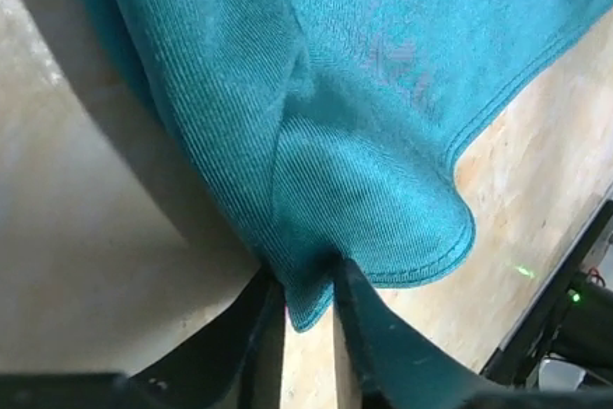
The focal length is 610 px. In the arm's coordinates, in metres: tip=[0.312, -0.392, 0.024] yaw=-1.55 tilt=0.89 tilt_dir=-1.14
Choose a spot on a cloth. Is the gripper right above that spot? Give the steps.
Cloth: at (336, 2)
Spot straight below the gripper: (283, 259)
Offset right in the picture ≈ 0.013 m
Offset up in the picture ≈ 0.063 m
Picture right, in the arm's axes = (cos(yaw), sin(yaw)) = (cos(-1.55), sin(-1.55)) = (0.021, -1.000)
Picture up, in the arm's axes = (-sin(yaw), cos(yaw)) = (1.000, 0.021)
Move = offset right · picture right + offset up · picture up = 0.013 · (0.021, -1.000) + 0.063 · (1.000, 0.021) = (0.063, -0.012) m
Target = tip + move = (0.312, -0.392) + (0.063, -0.012) = (0.375, -0.404) m
Length of the move = √(0.063² + (-0.012)²) = 0.064 m
Lined up (within 0.02 m)? 0.064 ≥ 0.02, so no
